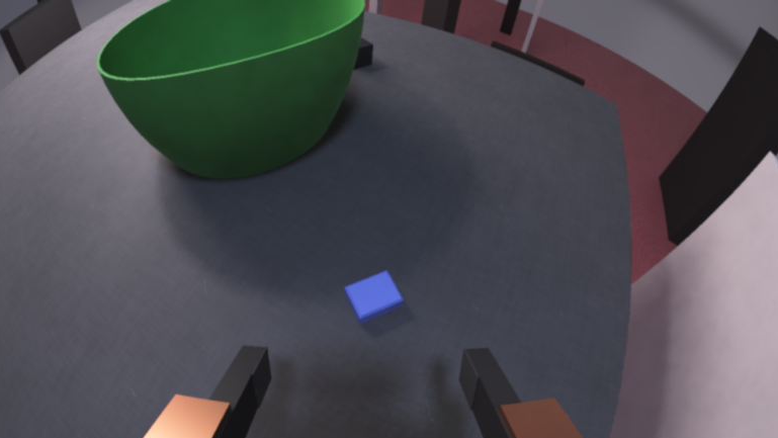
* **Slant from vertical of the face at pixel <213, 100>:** 5 deg
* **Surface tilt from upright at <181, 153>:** 16 deg
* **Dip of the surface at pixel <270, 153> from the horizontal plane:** 70 deg
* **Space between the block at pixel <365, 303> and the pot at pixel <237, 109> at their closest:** 0.121m
